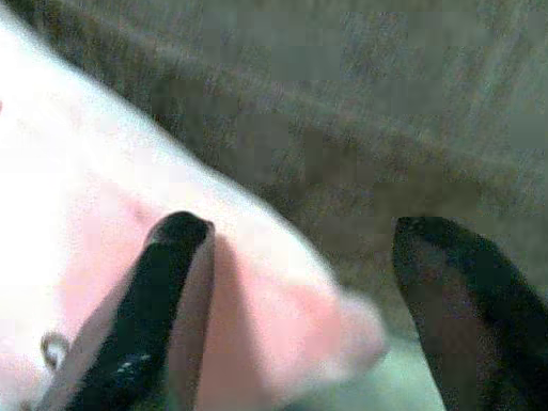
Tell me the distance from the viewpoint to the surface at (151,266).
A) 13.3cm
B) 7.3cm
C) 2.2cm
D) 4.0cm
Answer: B) 7.3cm
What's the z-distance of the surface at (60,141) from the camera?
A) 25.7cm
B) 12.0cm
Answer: B) 12.0cm
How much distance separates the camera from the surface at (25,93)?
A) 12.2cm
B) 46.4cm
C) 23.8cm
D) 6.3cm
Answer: A) 12.2cm
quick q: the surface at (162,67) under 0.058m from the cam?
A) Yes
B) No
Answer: B) No
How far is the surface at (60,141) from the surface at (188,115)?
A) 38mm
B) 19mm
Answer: A) 38mm
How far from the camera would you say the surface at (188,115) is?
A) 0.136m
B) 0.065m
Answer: A) 0.136m
